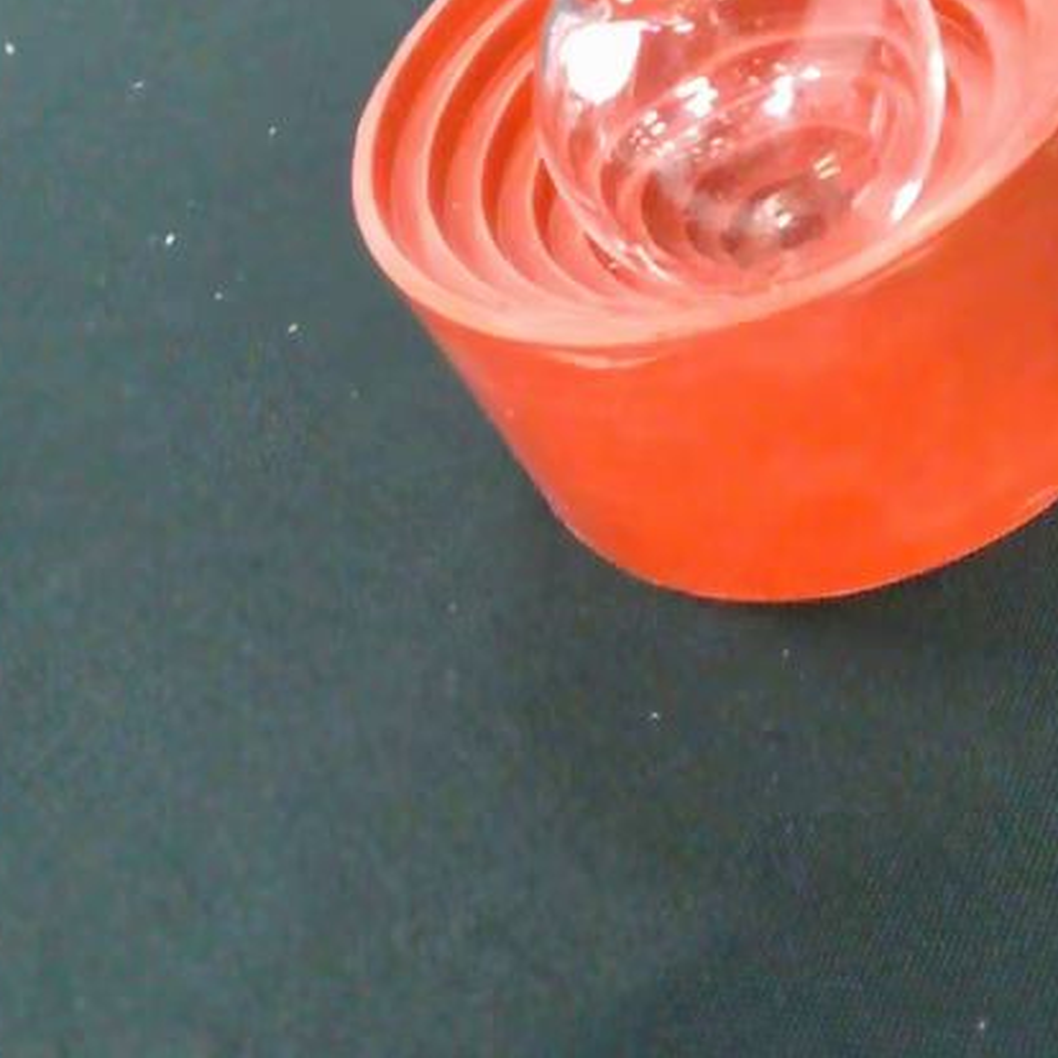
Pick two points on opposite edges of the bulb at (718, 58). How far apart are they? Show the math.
Real span ≈ 4.6 cm
Endpoints: (536, 71), (939, 43)
Span in pixels = √((939 − 536)² + (71 − 43)²) = 404 px
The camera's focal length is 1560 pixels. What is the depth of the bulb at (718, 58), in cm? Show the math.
Distance from the camera = focal length × real span / span in pixels = 1560 × 4.6 / 404 = 17.8 cm
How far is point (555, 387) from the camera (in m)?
0.165
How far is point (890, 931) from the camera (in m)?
0.163
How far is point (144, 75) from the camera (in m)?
0.316
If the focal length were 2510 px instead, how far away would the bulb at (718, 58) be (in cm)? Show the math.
Distance from the camera = focal length × real span / span in pixels = 2510 × 4.6 / 404 = 28.6 cm
